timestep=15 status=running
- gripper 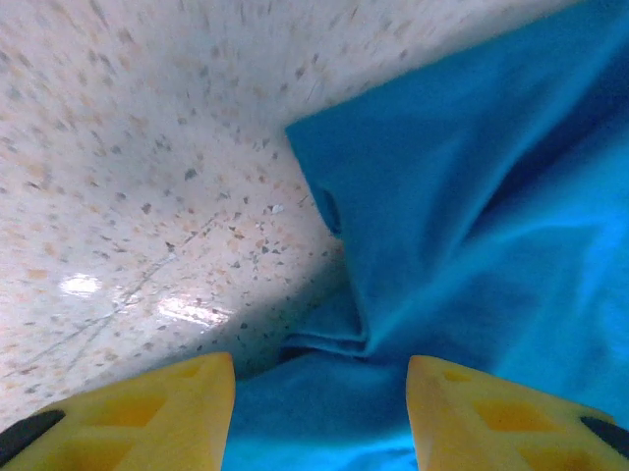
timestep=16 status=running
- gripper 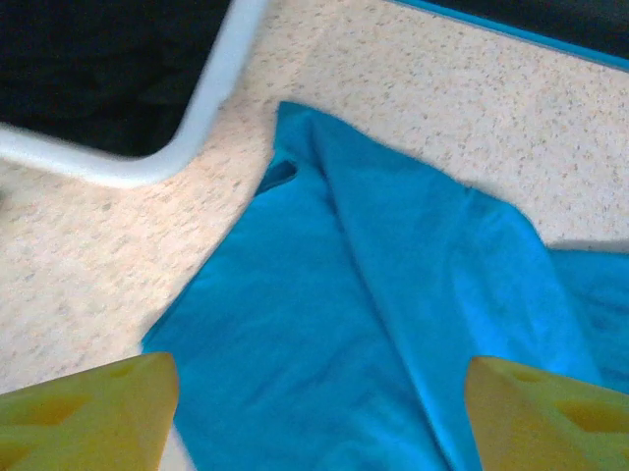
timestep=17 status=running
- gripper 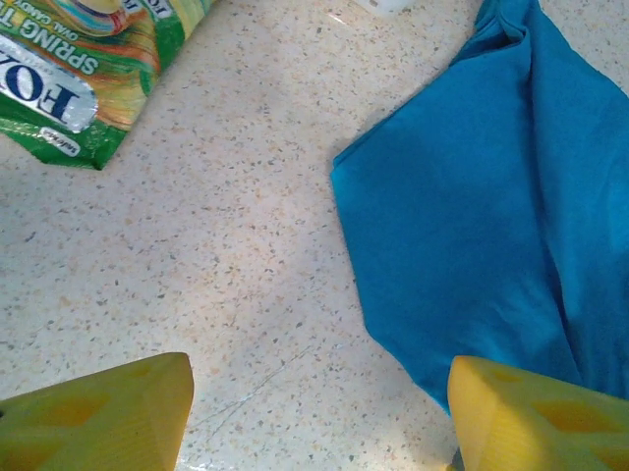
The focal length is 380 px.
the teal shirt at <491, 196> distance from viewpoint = 29.5 cm
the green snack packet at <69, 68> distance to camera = 22.6 cm
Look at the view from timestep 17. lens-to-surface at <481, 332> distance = 28.2 cm
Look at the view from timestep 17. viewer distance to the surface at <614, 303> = 30.5 cm
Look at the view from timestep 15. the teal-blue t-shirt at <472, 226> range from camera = 13.0 cm
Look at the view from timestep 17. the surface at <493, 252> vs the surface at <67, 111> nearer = the surface at <67, 111>
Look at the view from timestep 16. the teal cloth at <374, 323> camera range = 28.3 cm
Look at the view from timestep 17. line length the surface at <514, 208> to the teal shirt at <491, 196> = 2.1 cm
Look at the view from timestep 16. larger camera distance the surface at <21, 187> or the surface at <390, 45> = the surface at <390, 45>
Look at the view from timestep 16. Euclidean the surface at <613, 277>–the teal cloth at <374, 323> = 20.4 cm
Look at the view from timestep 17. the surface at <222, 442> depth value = 24.3 cm
